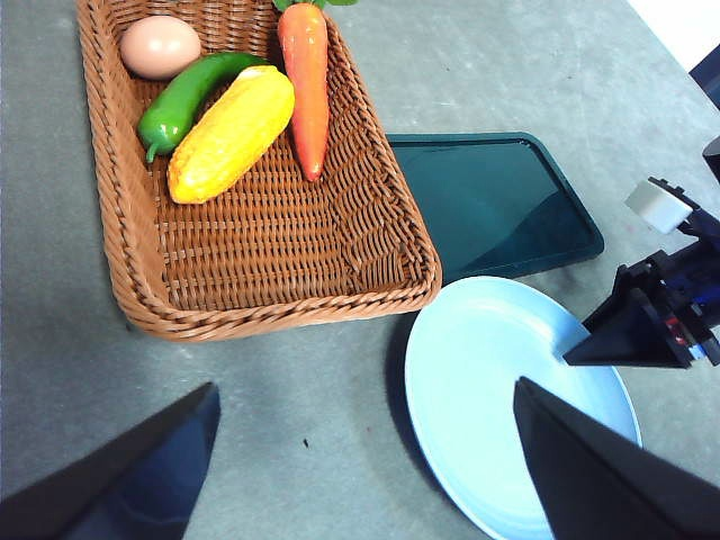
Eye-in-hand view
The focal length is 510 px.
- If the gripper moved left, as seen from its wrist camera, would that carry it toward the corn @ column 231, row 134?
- yes
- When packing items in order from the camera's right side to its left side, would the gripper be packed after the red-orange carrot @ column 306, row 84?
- no
